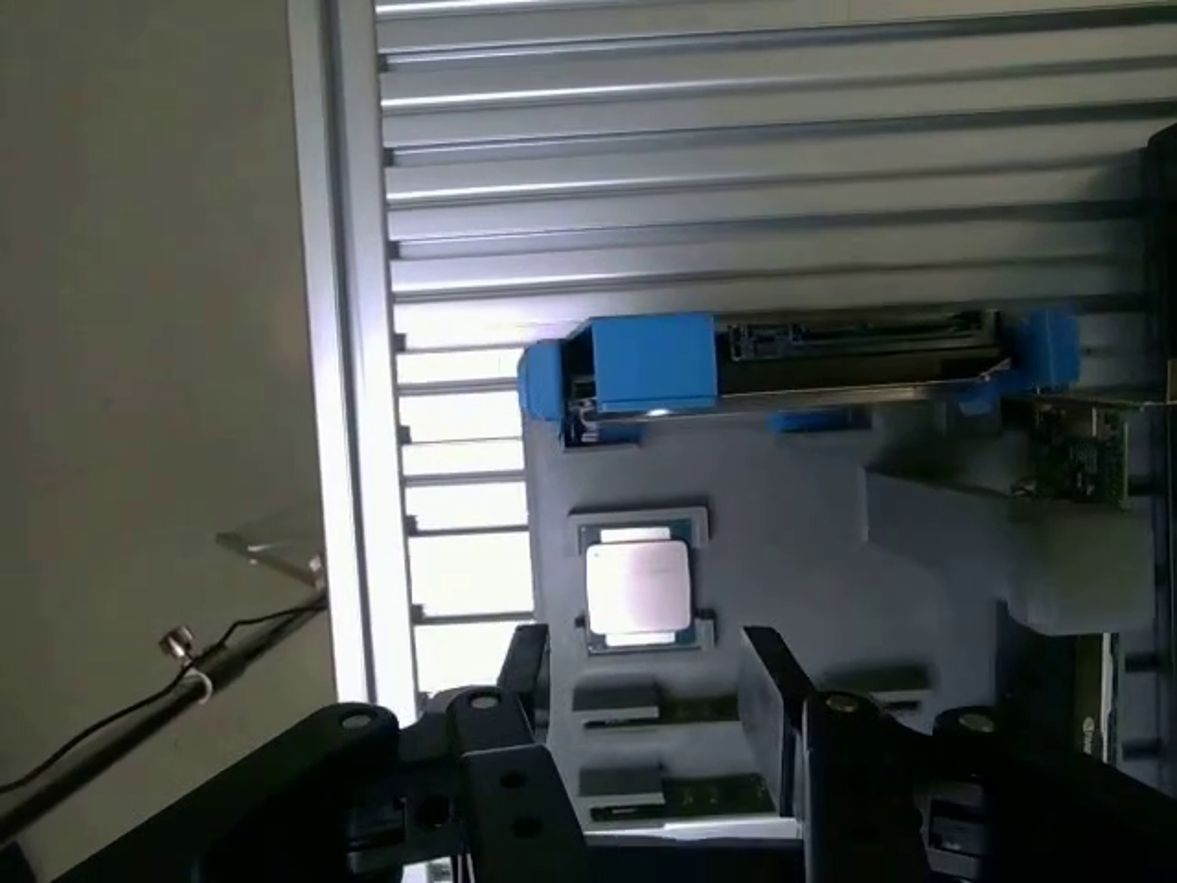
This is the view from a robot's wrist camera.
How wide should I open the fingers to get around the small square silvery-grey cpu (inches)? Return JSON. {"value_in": 1.6}
